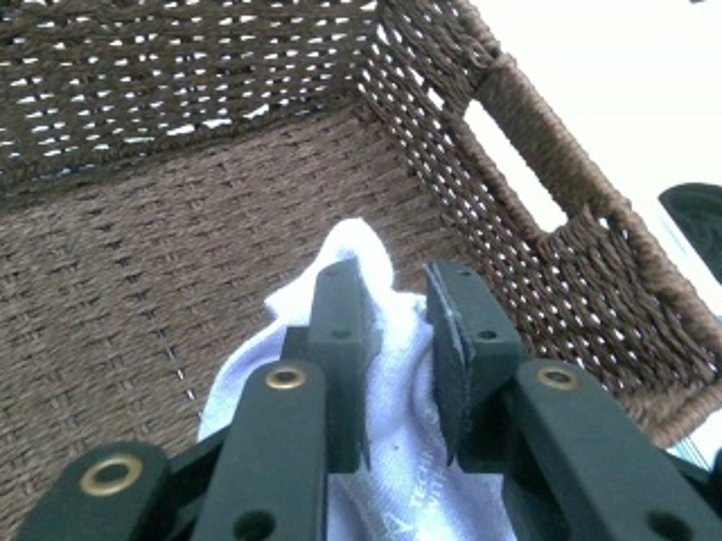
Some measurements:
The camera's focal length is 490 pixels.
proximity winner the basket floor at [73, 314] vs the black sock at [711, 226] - The basket floor
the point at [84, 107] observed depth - 24.3 centimeters
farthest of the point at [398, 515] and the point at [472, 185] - The point at [472, 185]
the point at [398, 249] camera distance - 31.0 centimeters
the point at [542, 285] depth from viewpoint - 27.2 centimeters
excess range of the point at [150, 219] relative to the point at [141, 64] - 3.8 centimeters
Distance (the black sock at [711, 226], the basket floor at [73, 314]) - 35.8 centimeters
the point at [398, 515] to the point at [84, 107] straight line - 25.0 centimeters
